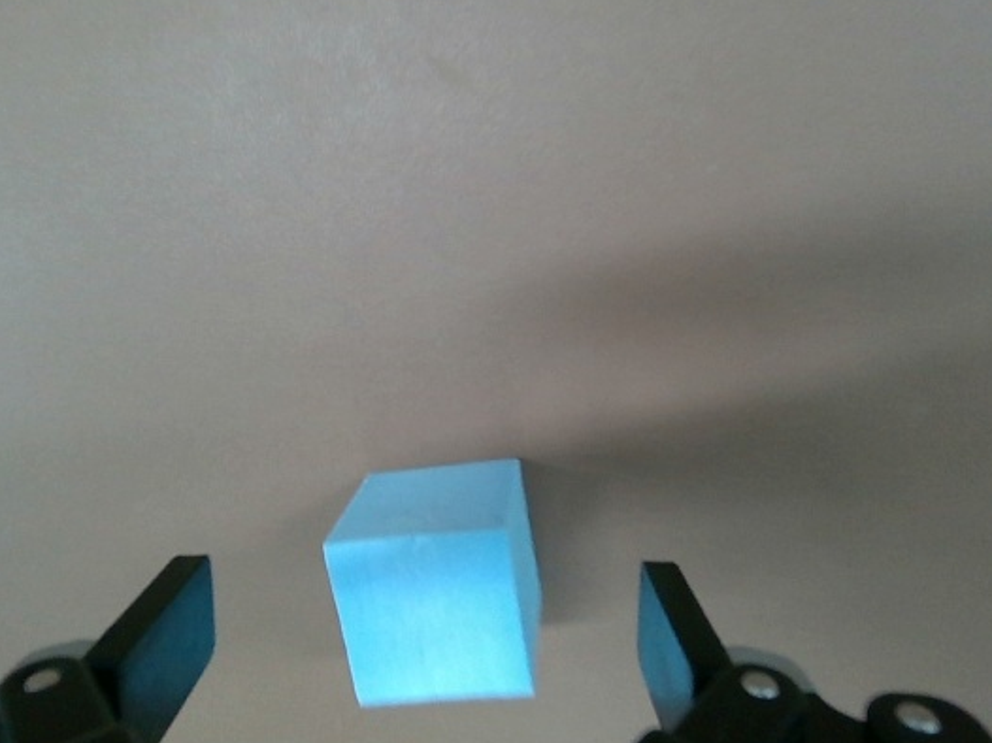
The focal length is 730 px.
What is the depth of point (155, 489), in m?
0.301
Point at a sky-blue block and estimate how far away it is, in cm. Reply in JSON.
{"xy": [434, 581], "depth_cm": 21.8}
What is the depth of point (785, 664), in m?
0.285
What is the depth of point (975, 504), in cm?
26.6
